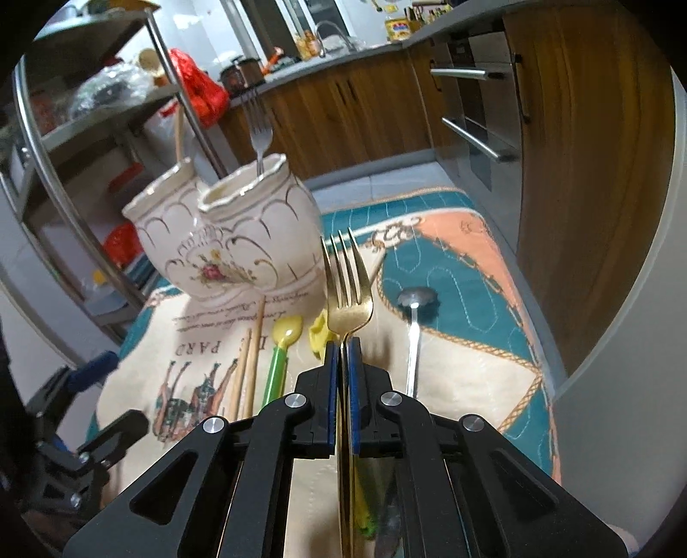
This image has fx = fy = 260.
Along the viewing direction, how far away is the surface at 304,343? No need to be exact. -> Approximately 7 inches.
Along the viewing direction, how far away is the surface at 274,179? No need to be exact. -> Approximately 7 inches.
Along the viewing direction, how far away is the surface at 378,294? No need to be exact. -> Approximately 7 inches.
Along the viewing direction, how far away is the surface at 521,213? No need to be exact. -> Approximately 21 inches.
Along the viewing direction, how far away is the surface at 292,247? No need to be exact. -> Approximately 7 inches.
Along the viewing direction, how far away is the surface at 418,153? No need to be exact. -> Approximately 55 inches.
